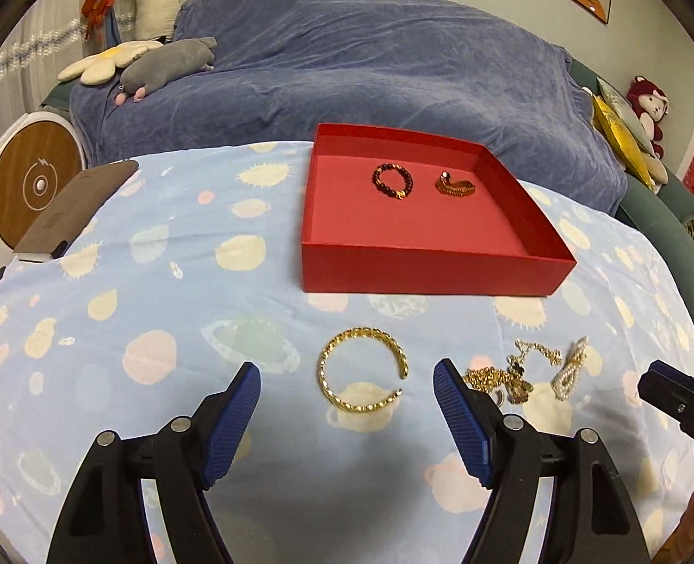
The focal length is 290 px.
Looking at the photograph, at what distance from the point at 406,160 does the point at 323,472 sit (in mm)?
379

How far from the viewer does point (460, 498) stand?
12.6 centimetres

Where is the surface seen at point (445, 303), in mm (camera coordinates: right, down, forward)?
(80, 17, 222)

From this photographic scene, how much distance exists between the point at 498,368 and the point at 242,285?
0.679 feet

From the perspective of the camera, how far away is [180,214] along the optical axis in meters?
0.262

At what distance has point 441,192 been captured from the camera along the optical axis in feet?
1.091

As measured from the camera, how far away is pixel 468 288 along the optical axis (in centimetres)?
22.1

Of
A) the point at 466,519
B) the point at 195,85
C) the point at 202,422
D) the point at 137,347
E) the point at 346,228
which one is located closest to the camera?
the point at 202,422

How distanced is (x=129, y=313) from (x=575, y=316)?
1.369ft

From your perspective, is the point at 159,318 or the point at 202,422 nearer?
the point at 202,422

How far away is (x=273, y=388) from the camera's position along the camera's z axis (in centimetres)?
16.5

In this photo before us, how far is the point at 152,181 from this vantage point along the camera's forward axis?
1.008 feet

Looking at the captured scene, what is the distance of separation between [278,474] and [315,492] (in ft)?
0.076

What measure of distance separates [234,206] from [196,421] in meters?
0.249

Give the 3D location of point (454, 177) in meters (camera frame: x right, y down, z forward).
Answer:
(0.149, -0.146, 0.363)

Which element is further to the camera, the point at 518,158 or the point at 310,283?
the point at 518,158

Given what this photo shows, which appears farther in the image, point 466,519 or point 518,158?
point 518,158

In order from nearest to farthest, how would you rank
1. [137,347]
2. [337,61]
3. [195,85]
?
[137,347] → [195,85] → [337,61]

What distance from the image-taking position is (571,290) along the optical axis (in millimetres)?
251

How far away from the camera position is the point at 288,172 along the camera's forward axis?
0.328m

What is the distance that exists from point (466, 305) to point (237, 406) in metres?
0.194

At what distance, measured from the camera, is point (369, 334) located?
19.7 cm

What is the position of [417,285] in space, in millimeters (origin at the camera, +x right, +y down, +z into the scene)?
(54, 2, 214)
